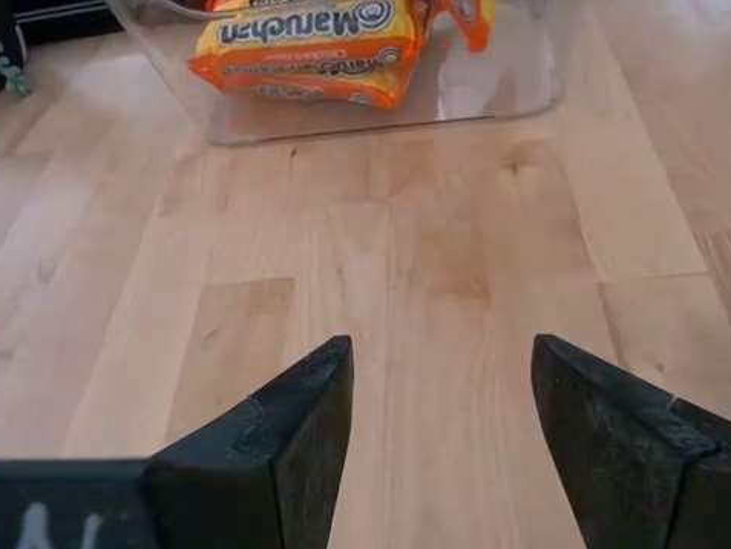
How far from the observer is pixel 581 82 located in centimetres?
28.8

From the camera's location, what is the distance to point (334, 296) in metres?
0.233

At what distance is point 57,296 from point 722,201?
33.5cm

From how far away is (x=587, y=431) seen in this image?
0.079 metres

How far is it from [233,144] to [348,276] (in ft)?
0.446

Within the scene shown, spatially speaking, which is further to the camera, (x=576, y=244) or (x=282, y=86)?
(x=282, y=86)

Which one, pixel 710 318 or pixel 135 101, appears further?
pixel 135 101

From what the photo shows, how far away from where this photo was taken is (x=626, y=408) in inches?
2.71

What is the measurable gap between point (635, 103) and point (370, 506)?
25.1cm

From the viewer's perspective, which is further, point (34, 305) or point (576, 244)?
point (34, 305)

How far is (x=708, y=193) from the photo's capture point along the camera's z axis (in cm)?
22.3

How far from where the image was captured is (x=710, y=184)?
8.88 inches

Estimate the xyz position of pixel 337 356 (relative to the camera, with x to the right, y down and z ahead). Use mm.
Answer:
(-5, 15, 93)

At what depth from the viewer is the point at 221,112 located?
31.3 centimetres

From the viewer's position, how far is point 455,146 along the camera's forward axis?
27.6cm

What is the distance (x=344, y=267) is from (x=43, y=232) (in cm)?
19.0

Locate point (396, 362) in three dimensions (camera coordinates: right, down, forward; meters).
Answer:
(0.013, 0.037, 0.206)
